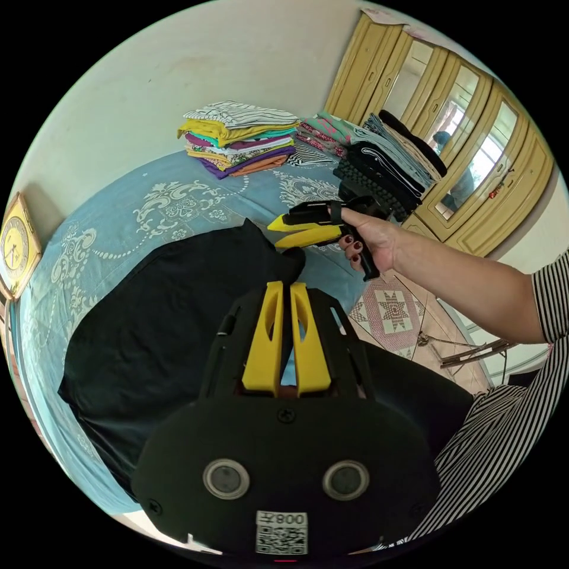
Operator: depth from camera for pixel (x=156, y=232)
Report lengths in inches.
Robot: 15.5 in, roughly.
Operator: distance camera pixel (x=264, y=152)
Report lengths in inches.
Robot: That's 22.7 in.
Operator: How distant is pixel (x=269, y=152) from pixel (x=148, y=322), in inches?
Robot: roughly 30.6 in
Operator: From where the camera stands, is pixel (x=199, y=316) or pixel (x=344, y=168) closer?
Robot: Pixel (x=199, y=316), by the look of it.
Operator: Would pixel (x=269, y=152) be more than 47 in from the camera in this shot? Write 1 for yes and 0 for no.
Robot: 0
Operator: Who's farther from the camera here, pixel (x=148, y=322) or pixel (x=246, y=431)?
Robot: Pixel (x=148, y=322) is more distant.
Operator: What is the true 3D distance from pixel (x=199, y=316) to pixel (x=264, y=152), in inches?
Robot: Straight line: 27.8 in.
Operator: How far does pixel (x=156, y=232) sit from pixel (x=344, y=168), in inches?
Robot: ~37.1 in
